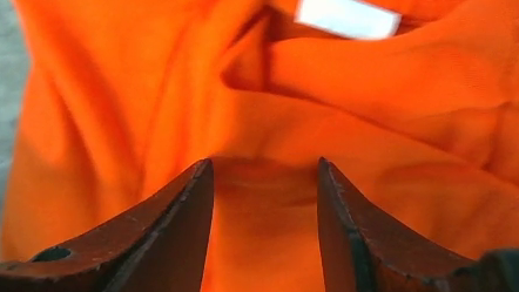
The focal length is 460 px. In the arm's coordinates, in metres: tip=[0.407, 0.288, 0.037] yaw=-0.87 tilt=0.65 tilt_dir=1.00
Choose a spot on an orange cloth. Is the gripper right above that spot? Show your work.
Orange cloth: pixel (490, 123)
Going straight down, the gripper lands at: (266, 168)
Gap right in the picture ≈ 0.070 m
Gap up in the picture ≈ 0.016 m
Picture right, in the arm's axes = (cos(yaw), sin(yaw)) = (cos(-0.87), sin(-0.87)) = (0.645, -0.764)
Picture up, in the arm's axes = (-sin(yaw), cos(yaw)) = (0.764, 0.645)
Move = gap right × picture right + gap up × picture up = 0.070 × (0.645, -0.764) + 0.016 × (0.764, 0.645) = (0.057, -0.043) m
New position = tip + move = (0.407, 0.288) + (0.057, -0.043) = (0.464, 0.245) m
Distance to move = √(0.057² + (-0.043)²) = 0.071 m
Lined up (within 0.02 m)? 0.071 ≥ 0.02, so no
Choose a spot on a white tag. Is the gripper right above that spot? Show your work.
White tag: pixel (334, 12)
Going straight down, the gripper lands at: (266, 168)
Gap right in the picture ≈ 0.021 m
Gap up in the picture ≈ 0.050 m
Picture right, in the arm's axes = (cos(yaw), sin(yaw)) = (cos(-0.87), sin(-0.87)) = (0.645, -0.764)
Picture up, in the arm's axes = (-sin(yaw), cos(yaw)) = (0.764, 0.645)
Move = gap right × picture right + gap up × picture up = 0.021 × (0.645, -0.764) + 0.050 × (0.764, 0.645) = (0.052, 0.016) m
New position = tip + move = (0.407, 0.288) + (0.052, 0.016) = (0.459, 0.304) m
Distance to move = √(0.052² + 0.016²) = 0.054 m
Lined up (within 0.02 m)? 0.054 ≥ 0.02, so no
